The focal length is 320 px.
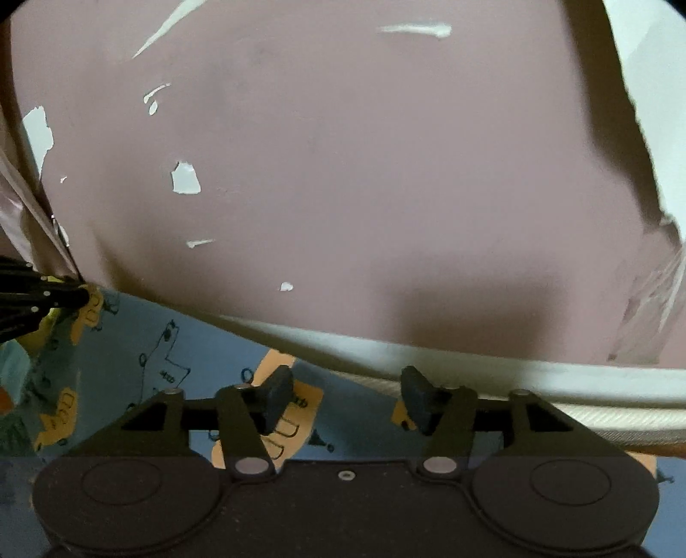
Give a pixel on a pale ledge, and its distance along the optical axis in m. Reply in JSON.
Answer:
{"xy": [472, 365], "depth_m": 0.196}

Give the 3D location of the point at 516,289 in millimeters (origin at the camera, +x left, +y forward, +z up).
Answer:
(-88, 152, 3)

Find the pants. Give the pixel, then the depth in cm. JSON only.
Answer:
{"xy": [172, 365], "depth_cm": 20.1}

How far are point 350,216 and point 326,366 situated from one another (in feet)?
0.402

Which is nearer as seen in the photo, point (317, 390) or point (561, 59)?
point (561, 59)

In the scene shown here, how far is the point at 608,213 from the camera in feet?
0.341

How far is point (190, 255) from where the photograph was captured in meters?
0.234

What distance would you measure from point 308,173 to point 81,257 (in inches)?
16.29

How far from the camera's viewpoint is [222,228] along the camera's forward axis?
0.653 ft

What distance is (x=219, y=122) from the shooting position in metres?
0.143

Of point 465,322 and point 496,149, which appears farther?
point 465,322

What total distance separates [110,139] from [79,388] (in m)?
0.200

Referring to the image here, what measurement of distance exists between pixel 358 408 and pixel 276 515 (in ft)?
0.409

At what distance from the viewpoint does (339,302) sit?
0.686 feet

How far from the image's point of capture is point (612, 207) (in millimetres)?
101

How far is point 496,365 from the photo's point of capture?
18.9 cm

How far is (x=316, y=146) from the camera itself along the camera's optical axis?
13.7 centimetres

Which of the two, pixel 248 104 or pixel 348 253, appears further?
pixel 348 253

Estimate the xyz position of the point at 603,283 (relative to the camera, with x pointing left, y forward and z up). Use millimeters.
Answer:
(-131, 126, 6)
